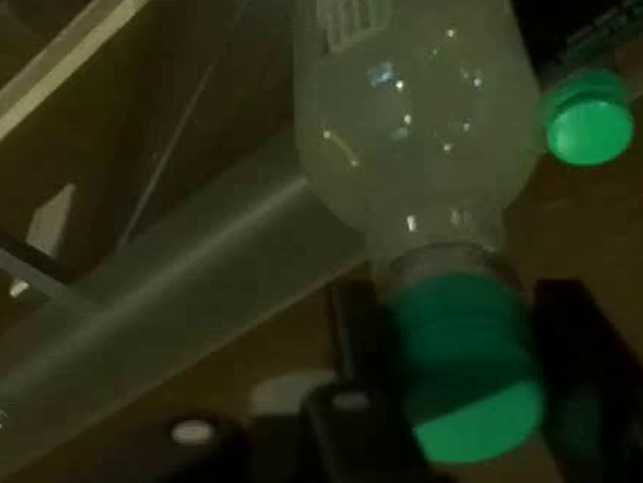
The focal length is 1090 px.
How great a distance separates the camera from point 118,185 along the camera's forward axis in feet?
3.295

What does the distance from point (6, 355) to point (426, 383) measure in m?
0.588

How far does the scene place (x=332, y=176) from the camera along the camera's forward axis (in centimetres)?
21.4

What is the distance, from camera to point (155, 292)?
2.130ft

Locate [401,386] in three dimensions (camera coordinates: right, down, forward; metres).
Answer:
(0.012, 0.021, 0.162)

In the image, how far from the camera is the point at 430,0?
0.217 metres

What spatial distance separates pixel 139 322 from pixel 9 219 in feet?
1.934

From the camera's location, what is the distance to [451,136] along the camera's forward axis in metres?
0.202

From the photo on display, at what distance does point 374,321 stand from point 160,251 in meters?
0.490

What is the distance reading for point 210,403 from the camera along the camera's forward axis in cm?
68.1

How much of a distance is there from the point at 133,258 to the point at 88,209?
407 millimetres

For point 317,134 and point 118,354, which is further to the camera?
point 118,354

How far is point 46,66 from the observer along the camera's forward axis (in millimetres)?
1374

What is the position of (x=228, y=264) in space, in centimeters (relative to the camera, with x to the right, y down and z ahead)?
(-5.4, 1.3, 62.5)

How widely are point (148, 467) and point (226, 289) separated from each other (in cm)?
53.3

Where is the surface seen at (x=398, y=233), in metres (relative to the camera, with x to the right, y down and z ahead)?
(0.013, -0.001, 0.192)

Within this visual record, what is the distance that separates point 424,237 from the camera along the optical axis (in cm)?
18.8

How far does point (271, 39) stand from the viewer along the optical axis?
85.4 centimetres

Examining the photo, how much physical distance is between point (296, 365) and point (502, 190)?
0.448 metres
